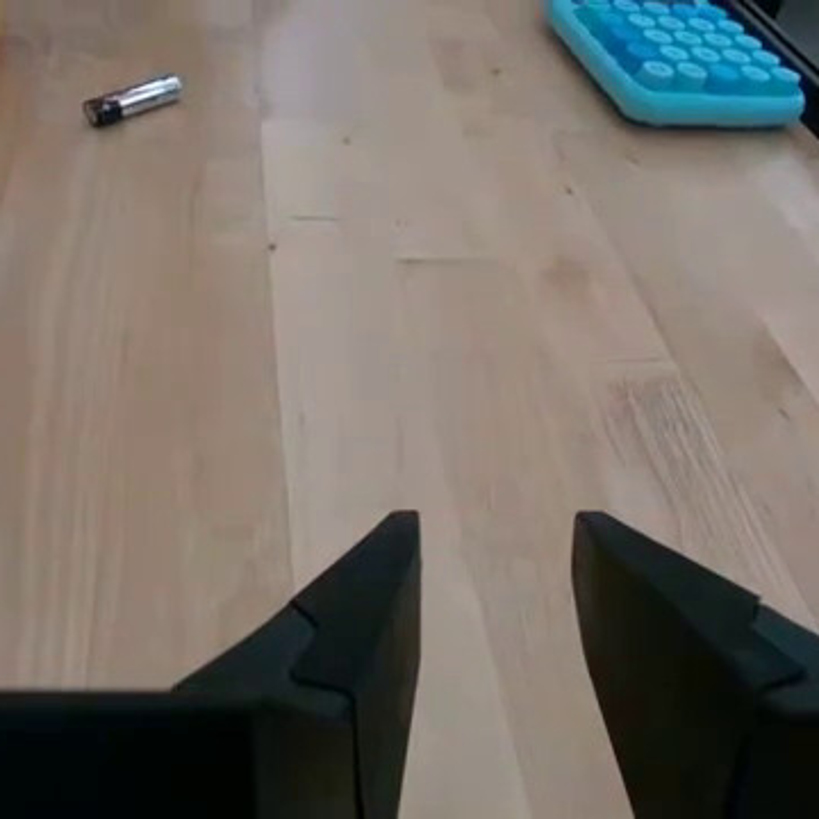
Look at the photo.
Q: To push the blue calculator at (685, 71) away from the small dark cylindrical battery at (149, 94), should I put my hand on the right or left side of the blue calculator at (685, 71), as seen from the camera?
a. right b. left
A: b.
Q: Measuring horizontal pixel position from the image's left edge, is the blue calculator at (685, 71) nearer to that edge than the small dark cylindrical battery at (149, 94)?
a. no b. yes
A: a.
